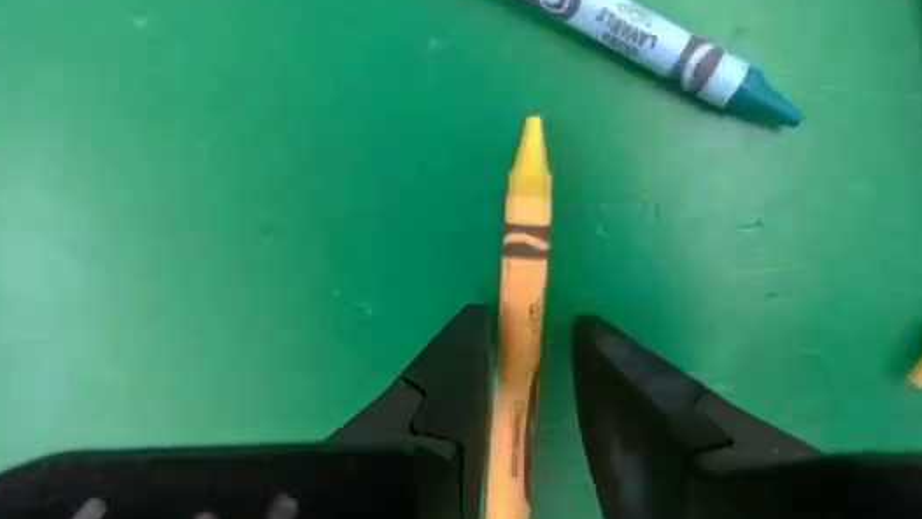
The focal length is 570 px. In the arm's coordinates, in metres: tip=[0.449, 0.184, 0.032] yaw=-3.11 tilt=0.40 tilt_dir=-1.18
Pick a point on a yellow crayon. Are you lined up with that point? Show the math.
Yellow crayon: pixel (523, 274)
Where the gripper would land: (543, 338)
Offset right in the image ≈ -0.004 m
Offset up in the image ≈ 0.012 m
Image right, in the arm's axes = (cos(yaw), sin(yaw)) = (cos(-3.11), sin(-3.11)) = (-1.000, -0.032)
Image up, in the arm's axes = (-sin(yaw), cos(yaw)) = (0.032, -1.000)
Move = offset right × image right + offset up × image up = -0.004 × (-1.000, -0.032) + 0.012 × (0.032, -1.000) = (0.004, -0.012) m
New position = tip + move = (0.449, 0.184) + (0.004, -0.012) = (0.453, 0.172) m
Length of the move = √(0.004² + (-0.012)²) = 0.013 m
Lined up (within 0.02 m)? 0.013 < 0.02, so yes
